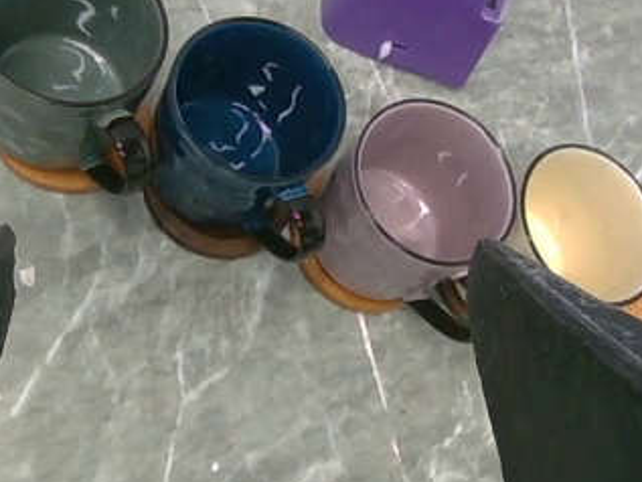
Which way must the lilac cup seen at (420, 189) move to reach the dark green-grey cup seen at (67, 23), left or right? Left.
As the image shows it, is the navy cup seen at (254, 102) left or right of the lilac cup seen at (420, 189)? Left.
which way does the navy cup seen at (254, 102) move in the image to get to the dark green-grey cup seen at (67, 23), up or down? Up.
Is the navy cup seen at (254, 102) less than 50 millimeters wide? No.
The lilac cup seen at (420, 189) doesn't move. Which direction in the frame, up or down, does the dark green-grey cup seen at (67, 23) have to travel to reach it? Down.
